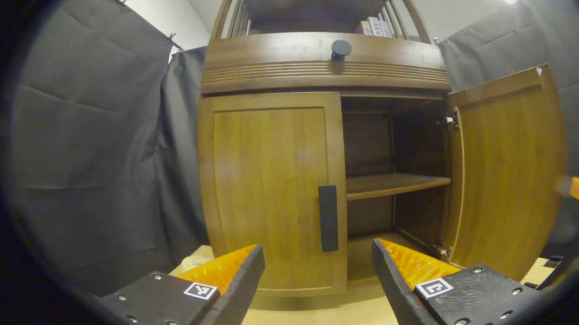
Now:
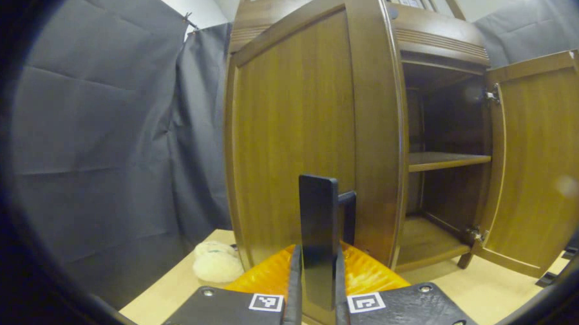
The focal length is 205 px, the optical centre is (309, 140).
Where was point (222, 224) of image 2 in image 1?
[206, 241]
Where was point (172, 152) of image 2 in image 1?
[159, 173]
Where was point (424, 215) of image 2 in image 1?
[397, 231]
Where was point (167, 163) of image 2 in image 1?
[153, 184]
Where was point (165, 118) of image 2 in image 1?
[151, 141]
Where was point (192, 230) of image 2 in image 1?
[180, 245]
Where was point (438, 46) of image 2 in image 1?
[395, 76]
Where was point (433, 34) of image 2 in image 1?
[390, 64]
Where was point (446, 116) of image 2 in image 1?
[411, 138]
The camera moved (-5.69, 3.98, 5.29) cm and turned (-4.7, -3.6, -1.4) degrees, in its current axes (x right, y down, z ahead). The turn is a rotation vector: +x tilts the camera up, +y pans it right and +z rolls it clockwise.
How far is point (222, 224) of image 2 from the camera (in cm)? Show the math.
In image 1: (206, 241)
Lens distortion: too large to triangulate
Estimated depth: about 106.0 cm
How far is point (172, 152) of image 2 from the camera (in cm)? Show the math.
In image 1: (159, 173)
Lens distortion: too large to triangulate
Estimated depth: about 101.7 cm
